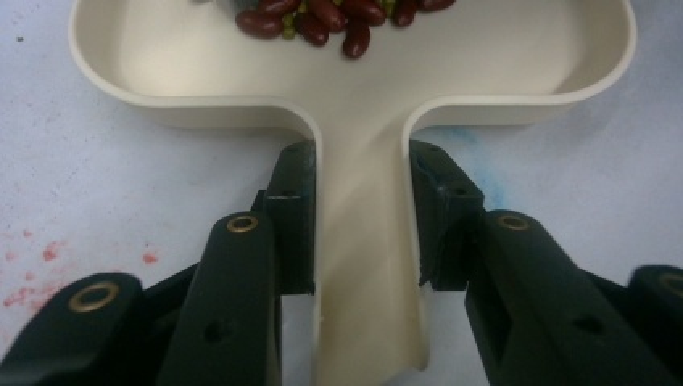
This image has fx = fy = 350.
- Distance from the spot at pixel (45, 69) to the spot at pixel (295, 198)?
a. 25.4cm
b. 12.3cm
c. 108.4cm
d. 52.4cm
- b
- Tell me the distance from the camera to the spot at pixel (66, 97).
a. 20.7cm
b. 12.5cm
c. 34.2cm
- b
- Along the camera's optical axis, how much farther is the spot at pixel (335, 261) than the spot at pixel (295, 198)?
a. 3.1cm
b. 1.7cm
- a
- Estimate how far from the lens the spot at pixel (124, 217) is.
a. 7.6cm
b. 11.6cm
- b
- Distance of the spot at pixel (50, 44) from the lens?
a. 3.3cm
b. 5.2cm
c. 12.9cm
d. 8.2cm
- c
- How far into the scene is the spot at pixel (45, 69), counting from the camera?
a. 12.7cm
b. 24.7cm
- a
